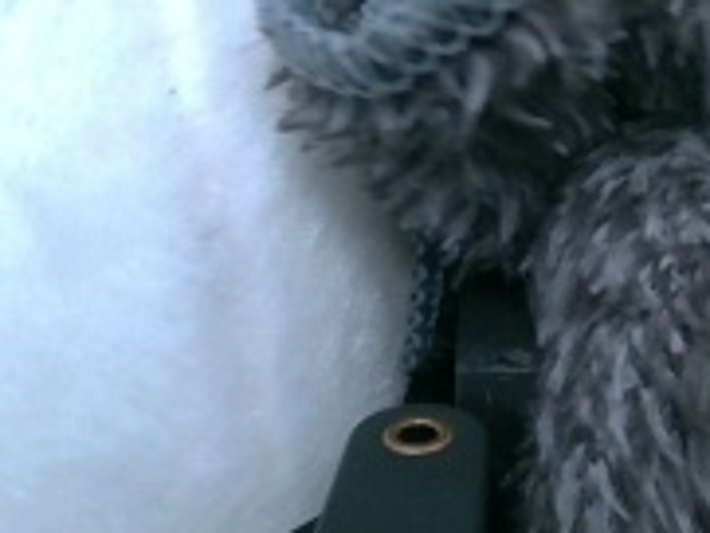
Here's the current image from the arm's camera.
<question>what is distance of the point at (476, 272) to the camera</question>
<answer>about 3.6 inches</answer>
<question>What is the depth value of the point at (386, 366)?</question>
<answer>about 4.6 inches</answer>
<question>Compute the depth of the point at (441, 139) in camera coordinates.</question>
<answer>about 3.4 inches</answer>
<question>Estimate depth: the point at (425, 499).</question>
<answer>about 2.6 inches</answer>
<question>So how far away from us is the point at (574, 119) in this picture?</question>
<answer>about 3.2 inches</answer>
